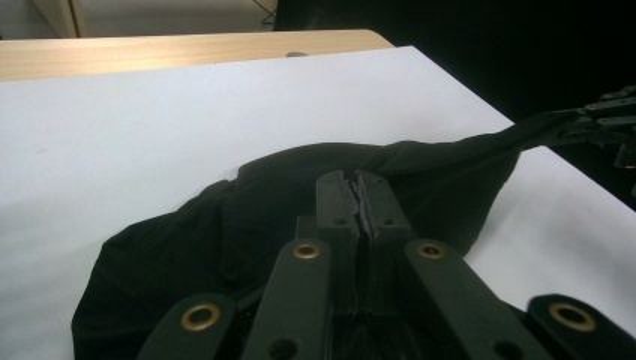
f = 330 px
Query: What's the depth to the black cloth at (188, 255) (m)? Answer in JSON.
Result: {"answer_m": 0.201}
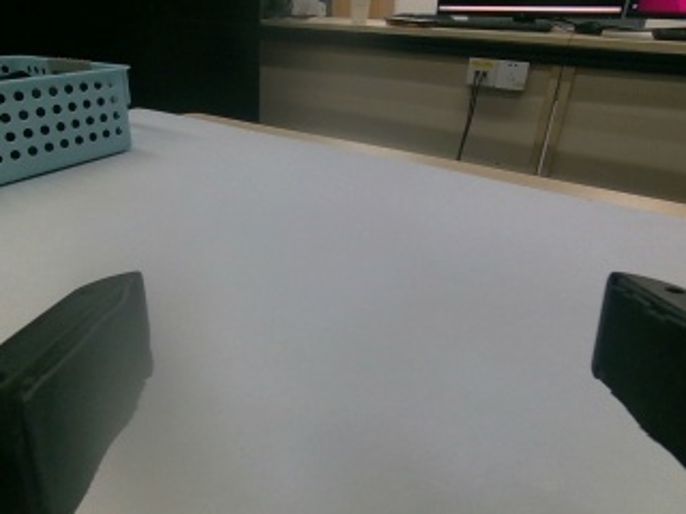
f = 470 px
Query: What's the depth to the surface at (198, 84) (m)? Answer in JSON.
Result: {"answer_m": 1.135}
